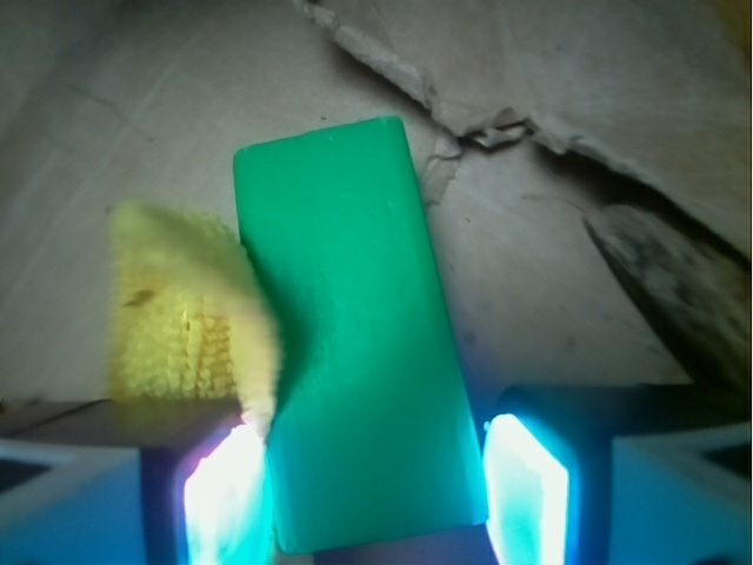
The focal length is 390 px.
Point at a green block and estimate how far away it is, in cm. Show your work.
Position in the image: (353, 341)
Endpoints: (319, 131), (385, 540)
Apparent size = √((385 − 319)² + (540 − 131)²) = 414 px
Actual size ≈ 6.8 cm
Depth = focal length × actual size / apparent size = 390 × 6.8 / 414 = 6.4 cm
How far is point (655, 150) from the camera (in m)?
0.07
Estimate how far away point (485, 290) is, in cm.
7.5
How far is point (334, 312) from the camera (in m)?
0.06
